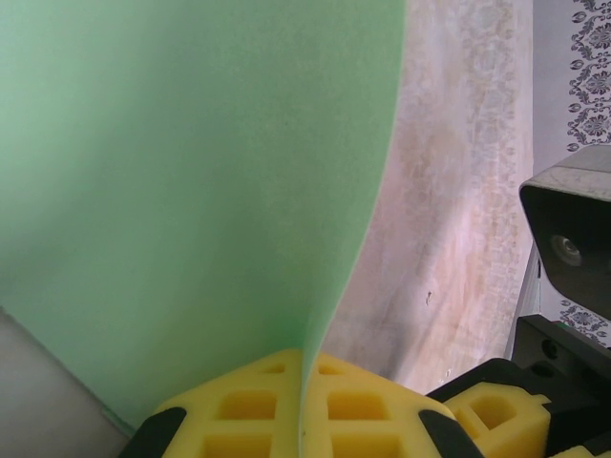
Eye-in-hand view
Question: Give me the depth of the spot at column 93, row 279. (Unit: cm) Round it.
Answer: 6 cm.

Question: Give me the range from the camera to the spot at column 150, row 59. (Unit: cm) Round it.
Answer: 6 cm.

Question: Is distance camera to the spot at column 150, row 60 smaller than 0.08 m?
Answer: Yes.

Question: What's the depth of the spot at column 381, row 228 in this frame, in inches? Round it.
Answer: 6 in.

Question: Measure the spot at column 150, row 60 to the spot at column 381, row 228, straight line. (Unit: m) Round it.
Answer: 0.10 m.

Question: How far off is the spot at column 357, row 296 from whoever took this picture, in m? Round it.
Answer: 0.13 m.

